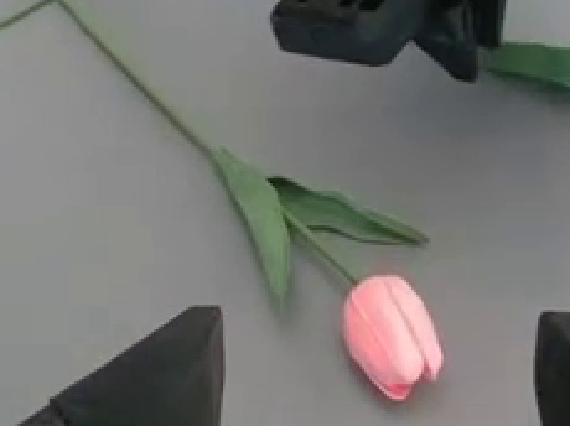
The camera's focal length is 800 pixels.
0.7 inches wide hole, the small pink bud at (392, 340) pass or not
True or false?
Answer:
False
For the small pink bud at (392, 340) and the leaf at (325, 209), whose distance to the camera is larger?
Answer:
leaf
